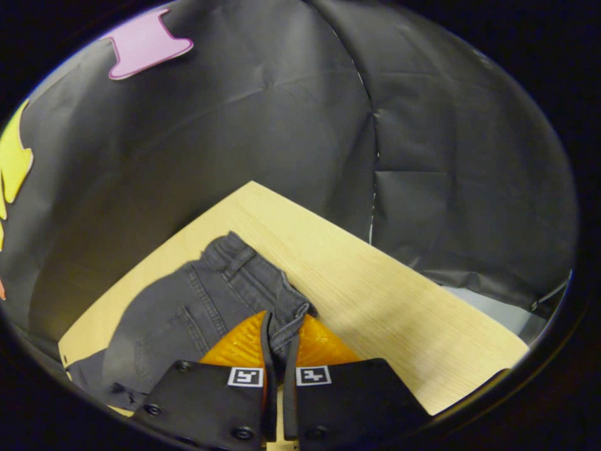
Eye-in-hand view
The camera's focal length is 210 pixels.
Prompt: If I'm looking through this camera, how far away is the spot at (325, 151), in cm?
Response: 43.8 cm.

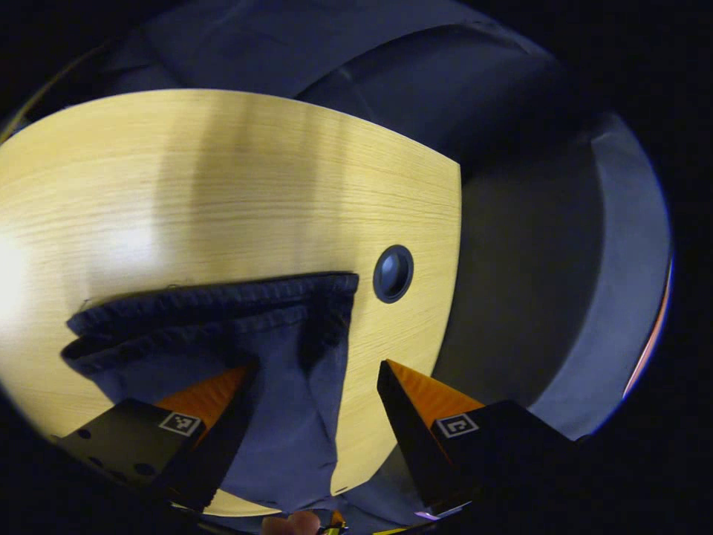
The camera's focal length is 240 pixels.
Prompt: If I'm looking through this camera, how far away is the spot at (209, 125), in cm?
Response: 10.1 cm.

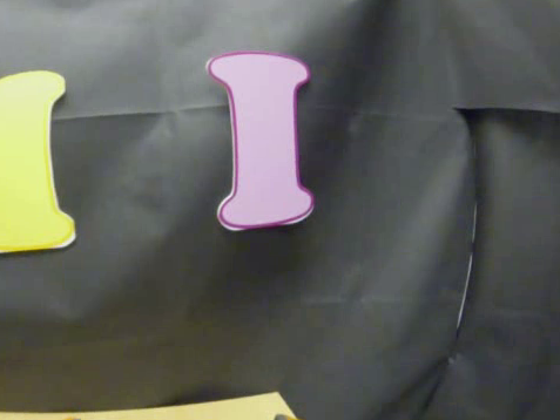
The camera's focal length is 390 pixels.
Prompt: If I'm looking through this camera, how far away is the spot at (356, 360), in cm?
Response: 66.5 cm.

